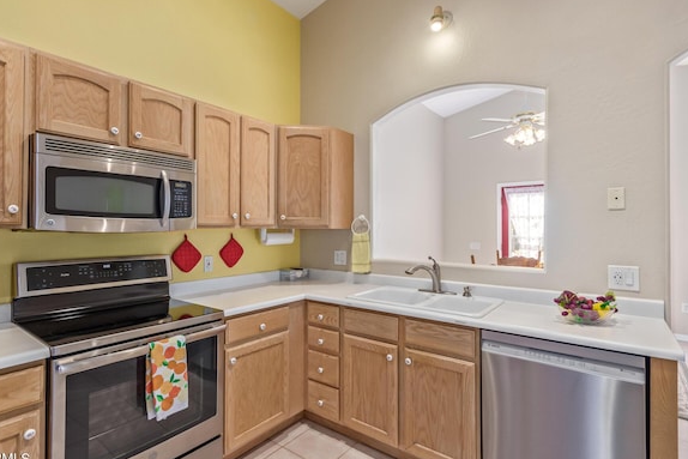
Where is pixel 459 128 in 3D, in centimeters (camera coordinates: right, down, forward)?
(182, -159, 589)

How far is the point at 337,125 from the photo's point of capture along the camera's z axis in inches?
121

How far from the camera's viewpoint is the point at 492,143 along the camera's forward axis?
5697mm

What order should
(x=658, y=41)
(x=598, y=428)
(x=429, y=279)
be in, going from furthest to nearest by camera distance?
(x=429, y=279)
(x=658, y=41)
(x=598, y=428)

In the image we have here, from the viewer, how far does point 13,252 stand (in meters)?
1.66

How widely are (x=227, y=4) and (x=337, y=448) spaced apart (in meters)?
3.13

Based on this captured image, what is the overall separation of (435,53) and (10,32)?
2408mm

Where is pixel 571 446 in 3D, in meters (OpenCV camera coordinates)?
(0.93, 0.90, 1.57)

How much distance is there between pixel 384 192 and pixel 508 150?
332 cm

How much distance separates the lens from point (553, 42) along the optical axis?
84.5 inches

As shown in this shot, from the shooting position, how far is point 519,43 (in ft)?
7.40

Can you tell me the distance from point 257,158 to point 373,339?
1399mm

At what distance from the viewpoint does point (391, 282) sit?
275cm

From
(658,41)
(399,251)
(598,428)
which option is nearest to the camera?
(598,428)

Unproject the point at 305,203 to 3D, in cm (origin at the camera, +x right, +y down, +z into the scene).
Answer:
(-29, -20, 271)

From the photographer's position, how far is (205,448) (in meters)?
1.82

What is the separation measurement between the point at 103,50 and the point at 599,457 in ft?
10.0

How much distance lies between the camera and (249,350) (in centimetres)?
208

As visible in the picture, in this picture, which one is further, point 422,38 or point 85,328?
point 422,38

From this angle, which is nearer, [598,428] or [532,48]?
[598,428]

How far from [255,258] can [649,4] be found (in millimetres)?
2778

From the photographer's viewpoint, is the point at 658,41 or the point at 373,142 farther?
the point at 373,142

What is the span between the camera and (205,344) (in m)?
1.82
